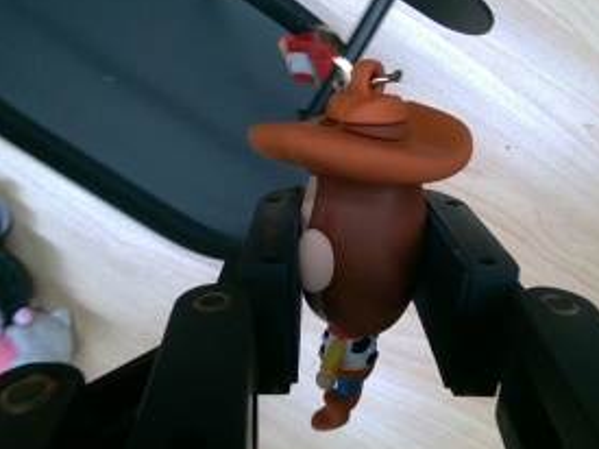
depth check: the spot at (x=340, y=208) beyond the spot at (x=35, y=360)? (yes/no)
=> No.
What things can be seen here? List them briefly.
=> Gripper jaws, cowboy keychain, dark tray-like object, grey and pink item, wood-grain surface.
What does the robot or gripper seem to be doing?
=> It seems to be picking up or moving a cowboy keychain.
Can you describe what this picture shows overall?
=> A black two-jaw gripper holds a cowboy figure keychain with a brown hat, seen from behind, above a light wood-grain surface. A dark tray-like object with a black rim lies behind it. Part of a grey and pink plush-looking item is visible at the left edge.
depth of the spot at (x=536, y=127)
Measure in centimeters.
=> Approximately 29 centimeters.
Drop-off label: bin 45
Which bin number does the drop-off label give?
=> The drop-off label gives bin 45.
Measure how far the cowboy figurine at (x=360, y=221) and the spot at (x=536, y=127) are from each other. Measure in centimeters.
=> Approximately 26 centimeters.
